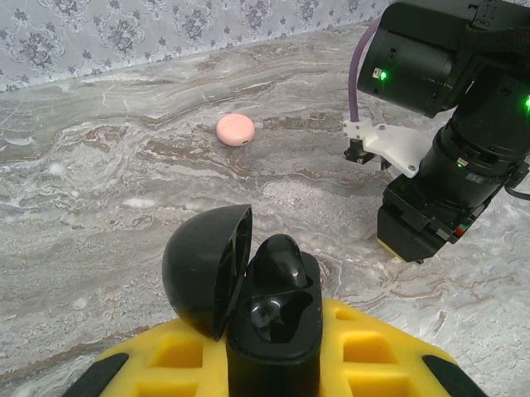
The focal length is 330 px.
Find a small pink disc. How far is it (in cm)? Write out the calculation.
Position in the image: (236, 130)
Opposite edges: (216, 129), (254, 129)
Size in pixels = 254 - 216 = 38 px
Physical size ≈ 4.8 cm
Depth = focal length * physical size / size in pixels = 330 * 4.8 / 38 = 41.7 cm
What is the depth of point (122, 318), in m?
0.278
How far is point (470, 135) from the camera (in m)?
0.216
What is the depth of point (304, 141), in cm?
43.3
